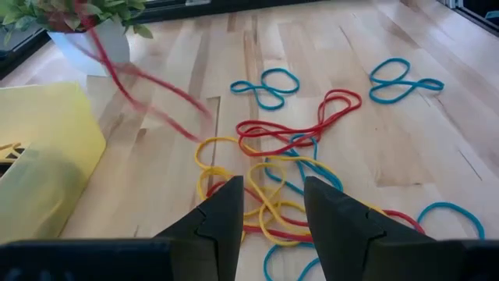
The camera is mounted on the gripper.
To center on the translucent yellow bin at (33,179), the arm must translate left.
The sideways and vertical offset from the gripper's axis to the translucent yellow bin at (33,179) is 0.160 meters left and 0.027 meters down.
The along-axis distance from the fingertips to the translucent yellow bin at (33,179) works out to 0.056 meters.
